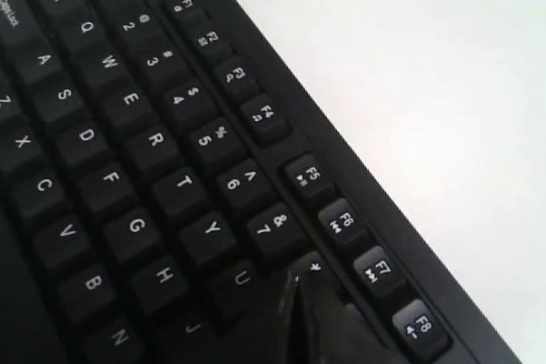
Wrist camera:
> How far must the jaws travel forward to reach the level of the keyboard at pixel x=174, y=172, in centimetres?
Something like 4.1 centimetres.
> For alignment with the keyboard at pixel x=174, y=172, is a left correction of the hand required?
Yes
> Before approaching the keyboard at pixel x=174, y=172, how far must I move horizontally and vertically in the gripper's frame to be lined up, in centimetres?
The gripper should go 3.9 centimetres to the left and 3.1 centimetres up.
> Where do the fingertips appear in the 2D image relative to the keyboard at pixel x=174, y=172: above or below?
In the 2D image, the fingertips are below the keyboard at pixel x=174, y=172.
